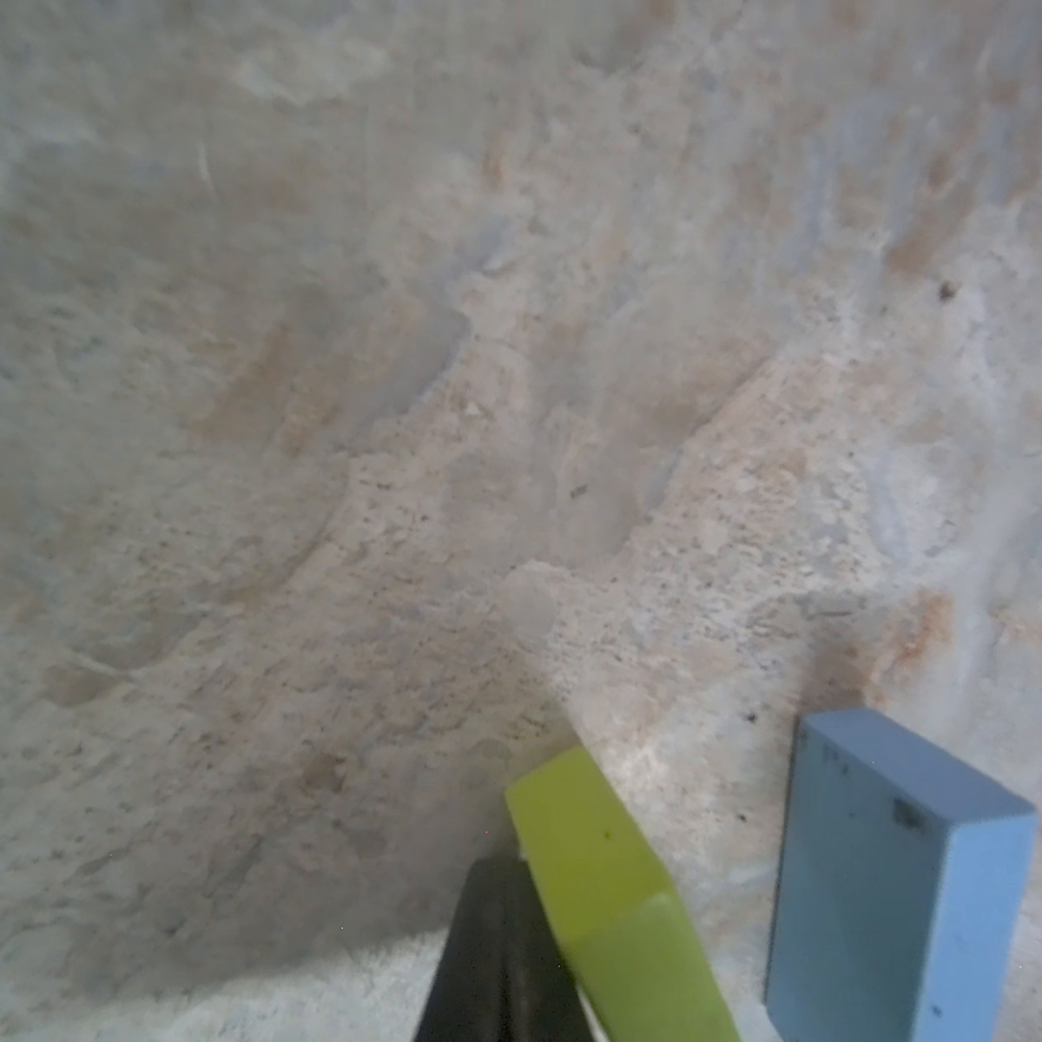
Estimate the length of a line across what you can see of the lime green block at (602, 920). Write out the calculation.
Actual size ≈ 1.5 cm
Edges: (558, 943), (674, 885)
Size in the image = √((674 - 558)² + (943 - 885)²) = 130 px
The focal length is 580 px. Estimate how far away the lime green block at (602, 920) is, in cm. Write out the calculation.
Distance = focal length · actual size / size in the image = 580 · 1.5 / 130 = 6.7 cm
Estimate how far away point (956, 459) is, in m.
0.10
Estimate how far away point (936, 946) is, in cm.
8.1
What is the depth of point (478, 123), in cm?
7.3
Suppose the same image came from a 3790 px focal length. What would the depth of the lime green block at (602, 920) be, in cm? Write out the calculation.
Distance = focal length · actual size / size in the image = 3790 · 1.5 / 130 = 43.7 cm
